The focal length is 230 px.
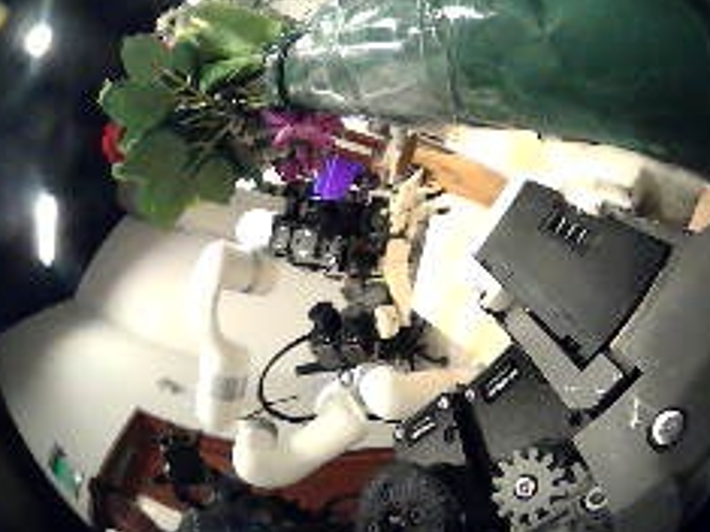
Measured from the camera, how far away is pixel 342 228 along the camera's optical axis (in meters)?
0.280

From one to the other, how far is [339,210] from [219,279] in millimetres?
223

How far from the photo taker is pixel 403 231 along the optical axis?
30.7cm

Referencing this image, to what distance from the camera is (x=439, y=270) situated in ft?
2.588

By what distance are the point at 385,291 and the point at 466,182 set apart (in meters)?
0.410

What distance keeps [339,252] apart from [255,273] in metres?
0.189

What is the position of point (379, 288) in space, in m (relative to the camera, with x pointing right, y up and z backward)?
(0.030, -0.029, -0.294)

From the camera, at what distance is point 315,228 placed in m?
0.283

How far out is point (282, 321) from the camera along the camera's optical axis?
2.502 m

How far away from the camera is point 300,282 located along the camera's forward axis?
2.864 m

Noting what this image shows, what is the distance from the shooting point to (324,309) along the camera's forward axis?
0.300 metres

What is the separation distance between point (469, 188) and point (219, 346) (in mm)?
649

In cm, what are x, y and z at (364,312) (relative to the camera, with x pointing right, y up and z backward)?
(1.1, -5.9, -29.0)

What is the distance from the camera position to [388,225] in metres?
0.299

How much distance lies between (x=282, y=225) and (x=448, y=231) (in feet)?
2.070

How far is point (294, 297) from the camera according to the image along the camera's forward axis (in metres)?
2.722

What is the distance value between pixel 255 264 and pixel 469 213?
630 mm

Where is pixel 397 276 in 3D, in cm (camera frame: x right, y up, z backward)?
(5.4, -1.4, -29.4)
